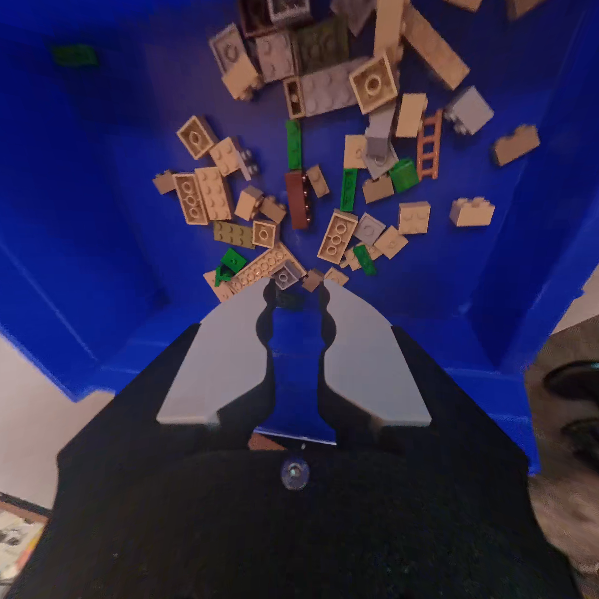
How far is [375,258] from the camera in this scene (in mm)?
174

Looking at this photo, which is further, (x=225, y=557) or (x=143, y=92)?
(x=143, y=92)

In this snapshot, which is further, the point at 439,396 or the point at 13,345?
the point at 13,345

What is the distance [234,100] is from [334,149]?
0.061 meters

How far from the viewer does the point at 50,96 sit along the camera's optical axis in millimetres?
145

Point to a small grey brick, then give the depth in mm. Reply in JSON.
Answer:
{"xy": [285, 277], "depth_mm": 186}

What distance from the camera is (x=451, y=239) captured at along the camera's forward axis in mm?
160

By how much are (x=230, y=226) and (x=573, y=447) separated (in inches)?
81.67

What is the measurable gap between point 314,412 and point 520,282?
0.135 m

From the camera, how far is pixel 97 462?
53 millimetres

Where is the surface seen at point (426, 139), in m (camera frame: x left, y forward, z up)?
(-0.066, 0.130, 0.083)

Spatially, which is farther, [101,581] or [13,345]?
[13,345]

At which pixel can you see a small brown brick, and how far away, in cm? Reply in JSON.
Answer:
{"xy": [313, 280], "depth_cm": 19.0}

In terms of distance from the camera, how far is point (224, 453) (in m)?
0.051

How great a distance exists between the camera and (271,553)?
0.129 ft

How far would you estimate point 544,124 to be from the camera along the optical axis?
0.120 m

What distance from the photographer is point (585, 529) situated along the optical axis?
1809mm

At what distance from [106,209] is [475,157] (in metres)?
0.238

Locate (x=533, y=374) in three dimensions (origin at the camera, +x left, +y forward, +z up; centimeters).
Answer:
(-104.5, 112.0, -33.4)

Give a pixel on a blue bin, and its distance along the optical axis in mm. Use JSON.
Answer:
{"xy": [97, 226], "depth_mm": 176}
